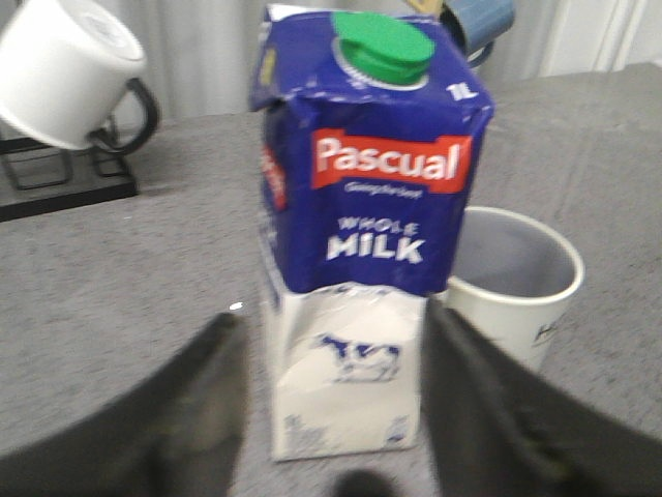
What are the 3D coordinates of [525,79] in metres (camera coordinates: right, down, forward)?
(0.304, -0.232, 0.803)

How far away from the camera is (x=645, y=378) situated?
308 millimetres

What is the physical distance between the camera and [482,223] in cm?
27.6

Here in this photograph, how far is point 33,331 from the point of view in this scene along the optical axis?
0.31 metres

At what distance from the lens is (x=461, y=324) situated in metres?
0.10

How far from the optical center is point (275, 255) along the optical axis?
201 mm

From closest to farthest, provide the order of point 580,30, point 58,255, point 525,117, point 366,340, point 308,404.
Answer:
point 366,340, point 308,404, point 58,255, point 525,117, point 580,30

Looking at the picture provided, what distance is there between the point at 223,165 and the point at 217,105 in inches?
6.42

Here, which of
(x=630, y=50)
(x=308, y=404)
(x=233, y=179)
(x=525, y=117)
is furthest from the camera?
(x=630, y=50)

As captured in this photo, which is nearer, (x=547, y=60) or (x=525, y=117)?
(x=525, y=117)

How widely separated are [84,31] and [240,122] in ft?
0.82

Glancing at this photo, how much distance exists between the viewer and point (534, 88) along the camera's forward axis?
2.612 ft

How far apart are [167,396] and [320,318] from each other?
12.4cm

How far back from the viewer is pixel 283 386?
8.64 inches

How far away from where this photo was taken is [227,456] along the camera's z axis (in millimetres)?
97

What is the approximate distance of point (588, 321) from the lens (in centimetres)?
34.8

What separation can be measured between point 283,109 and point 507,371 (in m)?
0.11

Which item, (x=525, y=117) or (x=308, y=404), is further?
(x=525, y=117)

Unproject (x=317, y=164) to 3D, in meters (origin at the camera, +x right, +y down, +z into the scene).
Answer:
(-0.005, -0.020, 0.163)

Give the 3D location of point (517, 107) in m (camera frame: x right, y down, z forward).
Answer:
(0.261, -0.169, 0.720)

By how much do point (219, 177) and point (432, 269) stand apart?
12.78 inches

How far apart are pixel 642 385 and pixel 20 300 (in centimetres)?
38.5

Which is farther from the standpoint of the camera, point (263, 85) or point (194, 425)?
point (263, 85)
